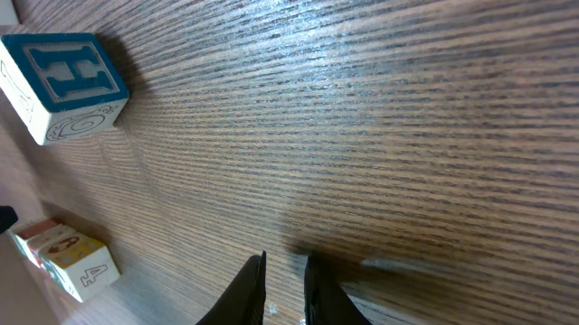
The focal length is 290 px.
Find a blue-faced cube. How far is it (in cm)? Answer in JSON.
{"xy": [65, 89], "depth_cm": 10.3}
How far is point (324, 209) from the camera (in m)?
0.09
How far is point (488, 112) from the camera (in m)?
0.05
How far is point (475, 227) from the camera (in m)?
0.06
